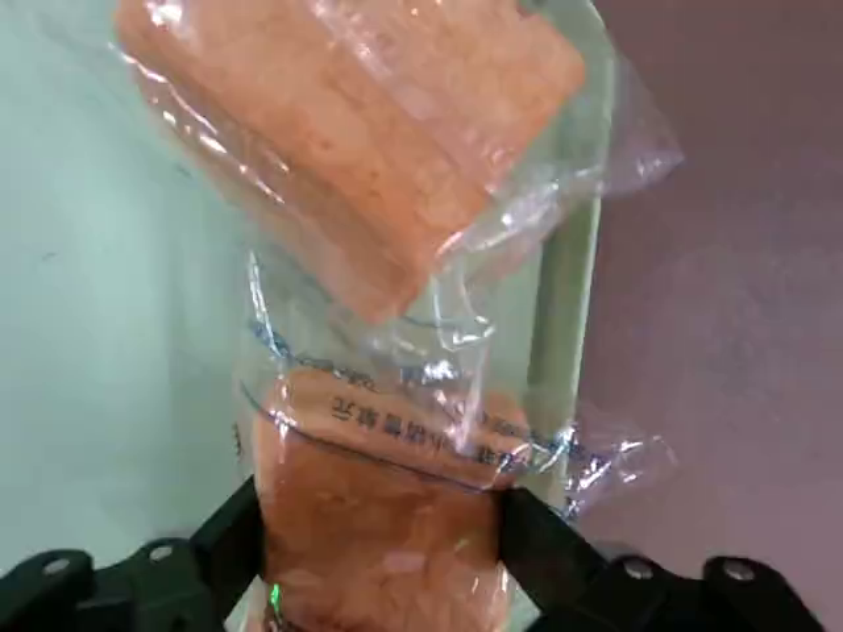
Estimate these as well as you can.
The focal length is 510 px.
The distance from the gripper fingertips to the bread pack at (383,528) is what (centimetres)?
Roughly 3.9 cm.

